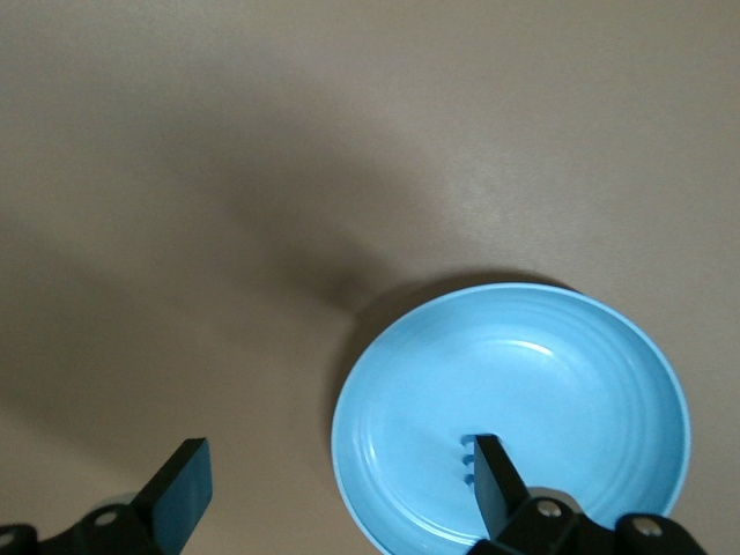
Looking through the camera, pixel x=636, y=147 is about 23.4 cm away.
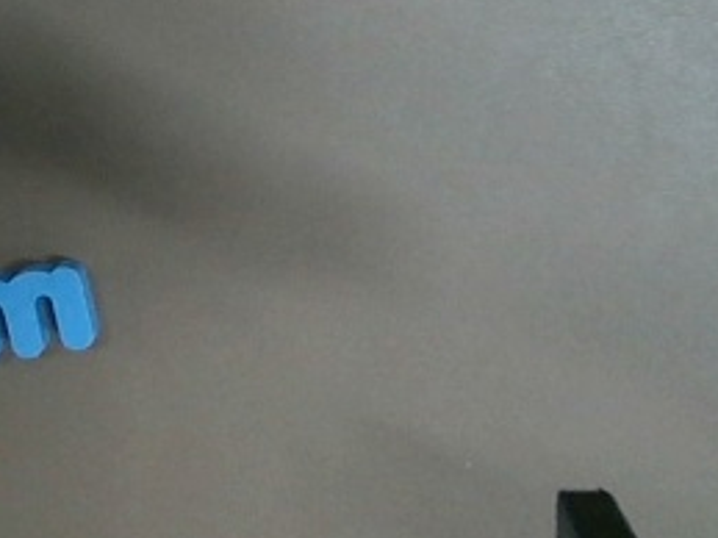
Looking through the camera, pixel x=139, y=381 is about 30.5 cm away.
